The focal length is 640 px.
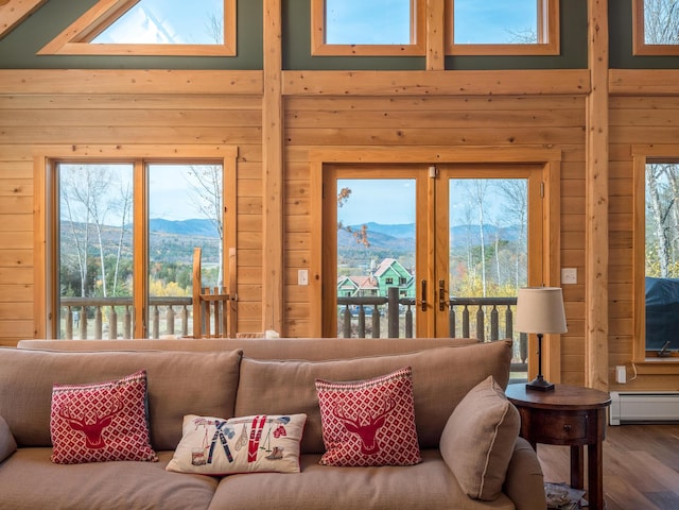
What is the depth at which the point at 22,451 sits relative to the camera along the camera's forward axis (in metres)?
2.59

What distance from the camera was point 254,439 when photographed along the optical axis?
96.7 inches

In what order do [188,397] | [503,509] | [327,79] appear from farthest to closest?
[327,79] > [188,397] > [503,509]

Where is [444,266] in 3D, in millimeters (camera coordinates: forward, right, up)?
(4914, 797, -85)

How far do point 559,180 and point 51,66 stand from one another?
389 centimetres

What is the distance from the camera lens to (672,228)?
4.97 m

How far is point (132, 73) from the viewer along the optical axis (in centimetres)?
475

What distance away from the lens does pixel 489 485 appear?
7.11ft

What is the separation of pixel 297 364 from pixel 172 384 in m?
0.52

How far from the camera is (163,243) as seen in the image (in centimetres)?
498

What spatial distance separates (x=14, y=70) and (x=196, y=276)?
7.70ft

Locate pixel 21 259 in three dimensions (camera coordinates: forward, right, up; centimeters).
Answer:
(480, -237, -4)

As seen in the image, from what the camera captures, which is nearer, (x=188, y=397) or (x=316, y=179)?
(x=188, y=397)

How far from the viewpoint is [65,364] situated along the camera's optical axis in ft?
8.80

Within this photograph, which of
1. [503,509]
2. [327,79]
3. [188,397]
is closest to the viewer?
[503,509]

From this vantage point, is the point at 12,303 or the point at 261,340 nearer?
the point at 261,340

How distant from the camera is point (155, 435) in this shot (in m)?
2.63

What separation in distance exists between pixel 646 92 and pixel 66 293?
4.63 meters

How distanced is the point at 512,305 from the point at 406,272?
856 mm

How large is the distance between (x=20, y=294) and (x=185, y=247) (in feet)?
4.10

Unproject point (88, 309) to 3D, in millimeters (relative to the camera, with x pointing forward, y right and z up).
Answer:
(4934, -1922, -419)

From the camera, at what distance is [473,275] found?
4941mm
